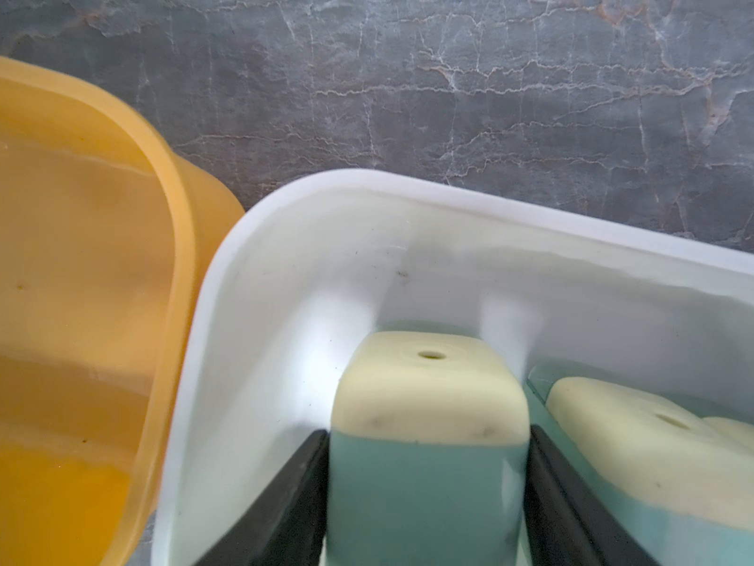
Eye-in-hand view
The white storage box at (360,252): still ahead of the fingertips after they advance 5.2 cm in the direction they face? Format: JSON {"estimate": true}
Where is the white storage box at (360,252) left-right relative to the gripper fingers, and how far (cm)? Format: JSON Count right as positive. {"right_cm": -3.3}
